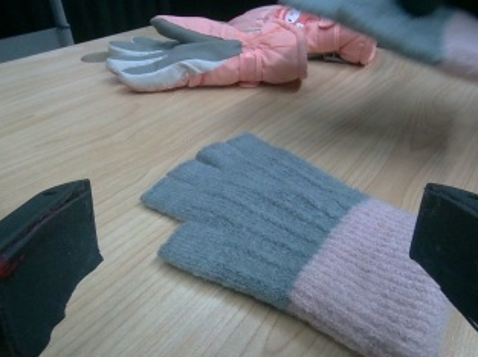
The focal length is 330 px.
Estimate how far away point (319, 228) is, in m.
0.16
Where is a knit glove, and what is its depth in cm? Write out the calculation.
Pixel: (286, 237)
Endpoints: (165, 177), (448, 313)
Size in the image = √((448 − 165)² + (313 − 177)²) = 314 px
Real size ≈ 15.5 cm
Depth = focal length × real size / size in the image = 330 × 15.5 / 314 = 16.3 cm
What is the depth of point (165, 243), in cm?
16.4
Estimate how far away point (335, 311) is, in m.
0.13
